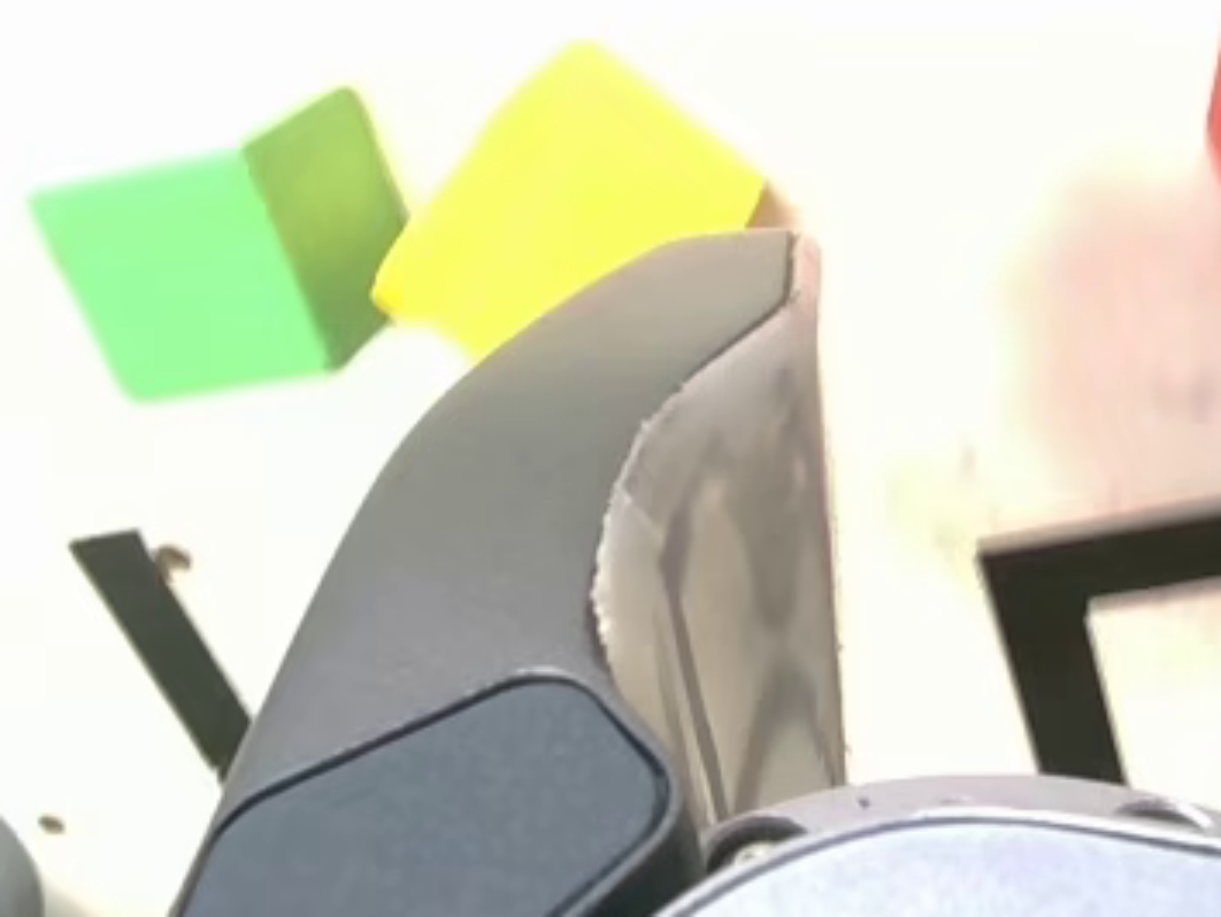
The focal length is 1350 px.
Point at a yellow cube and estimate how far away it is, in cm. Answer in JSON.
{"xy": [584, 177], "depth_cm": 20.2}
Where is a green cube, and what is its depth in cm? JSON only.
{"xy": [222, 267], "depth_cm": 20.7}
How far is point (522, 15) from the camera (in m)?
0.22
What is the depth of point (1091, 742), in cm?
27.9
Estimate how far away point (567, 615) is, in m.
0.08
